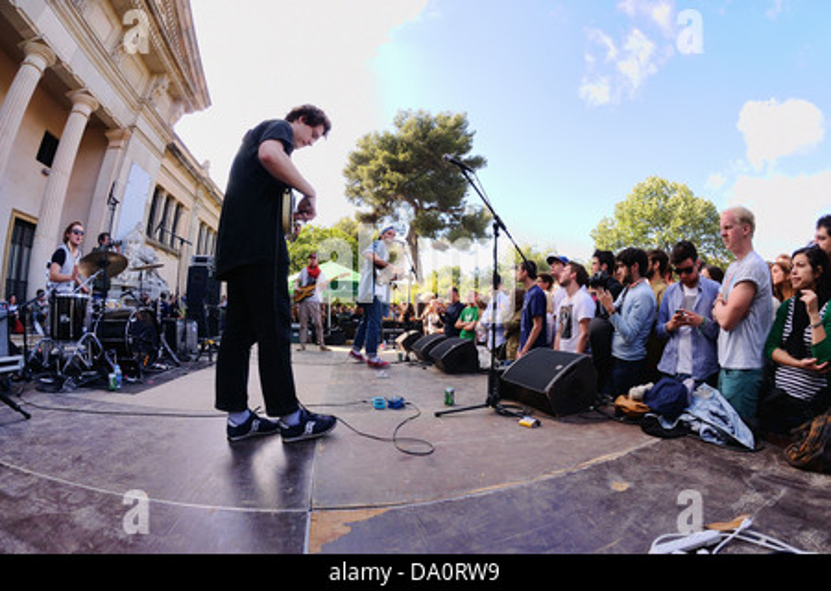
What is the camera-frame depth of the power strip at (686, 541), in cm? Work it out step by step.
Edge pixels: (650, 546), (724, 537)
Real span across the view ~ 25.6 cm
Span in pixels = sqrt((724 - 650)**2 + (546 - 537)**2) = 75 px
Focal length ~ 360 px
Distance from the camera = focal length * real span / span in pixels = 360 * 25.6 / 75 = 122.9 cm
